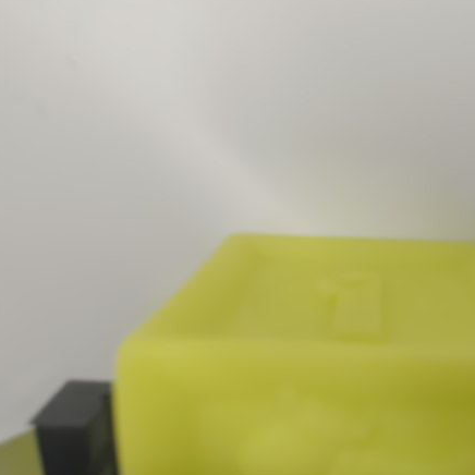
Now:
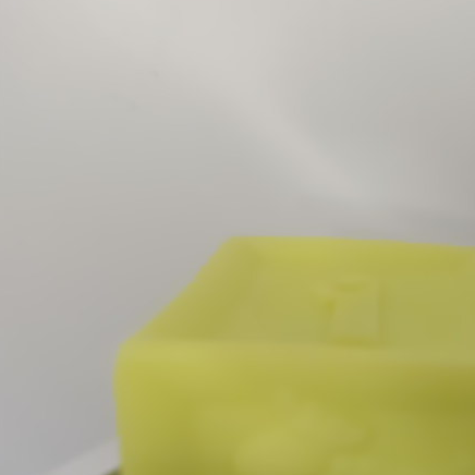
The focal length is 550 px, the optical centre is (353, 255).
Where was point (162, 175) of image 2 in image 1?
[89, 206]
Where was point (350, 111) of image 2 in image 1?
[355, 115]
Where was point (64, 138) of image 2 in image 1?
out of view
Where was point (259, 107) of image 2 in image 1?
[225, 108]
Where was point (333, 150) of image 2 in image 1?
[332, 170]
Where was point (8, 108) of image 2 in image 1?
out of view
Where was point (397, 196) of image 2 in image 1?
[421, 234]
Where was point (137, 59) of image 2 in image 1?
[47, 39]
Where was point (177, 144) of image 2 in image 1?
[107, 161]
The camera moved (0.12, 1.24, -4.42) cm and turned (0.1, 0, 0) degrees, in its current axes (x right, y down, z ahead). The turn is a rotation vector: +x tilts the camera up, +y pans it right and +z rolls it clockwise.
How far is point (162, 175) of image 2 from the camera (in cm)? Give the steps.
In image 1: (89, 206)
Lens distortion: small
Without the rotation = (89, 206) rotated by (-0.1, 0, 0) degrees = (89, 207)
Shift in x = 89 - 162 = -73 px
Pixels from centre = 89 - 353 = -264 px
Depth = (focal length * move right - pixels from centre * move ahead) / shift = (550 * 0.12 - (-264) * (-4.42)) / (-73) = (66 - 1166.88) / (-73) = -1100.88 / (-73) = 15.1 cm
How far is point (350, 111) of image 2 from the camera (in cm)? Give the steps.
In image 1: (355, 115)
Lens distortion: small
Without the rotation = (355, 115) rotated by (-0.1, 0, 0) degrees = (355, 116)
Shift in x = 355 - 350 = 5 px, too small to triangulate
Estimated depth: about 14.6 cm
